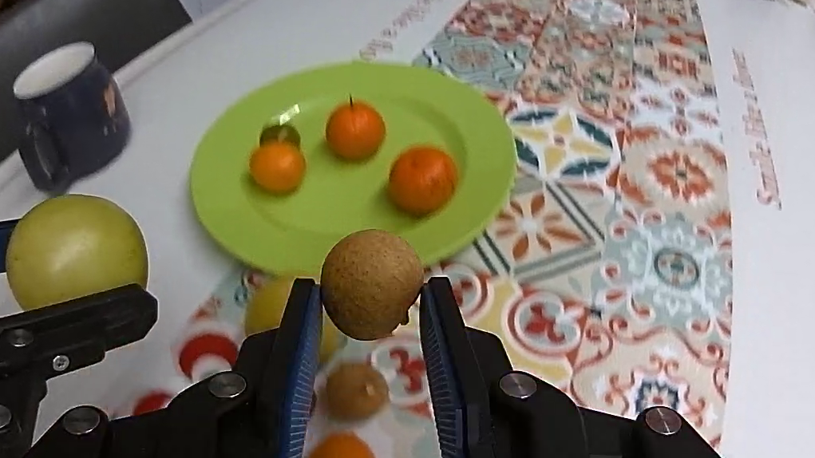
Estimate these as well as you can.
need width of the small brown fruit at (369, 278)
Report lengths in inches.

0.9 inches

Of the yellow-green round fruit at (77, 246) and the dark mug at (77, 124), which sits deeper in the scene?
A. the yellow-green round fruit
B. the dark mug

B. the dark mug

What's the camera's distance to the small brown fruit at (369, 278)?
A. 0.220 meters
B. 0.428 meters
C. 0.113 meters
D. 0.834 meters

C. 0.113 meters

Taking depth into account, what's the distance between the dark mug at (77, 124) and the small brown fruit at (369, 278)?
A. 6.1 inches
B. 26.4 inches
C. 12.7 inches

C. 12.7 inches

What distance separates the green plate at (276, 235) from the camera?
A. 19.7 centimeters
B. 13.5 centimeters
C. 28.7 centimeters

C. 28.7 centimeters

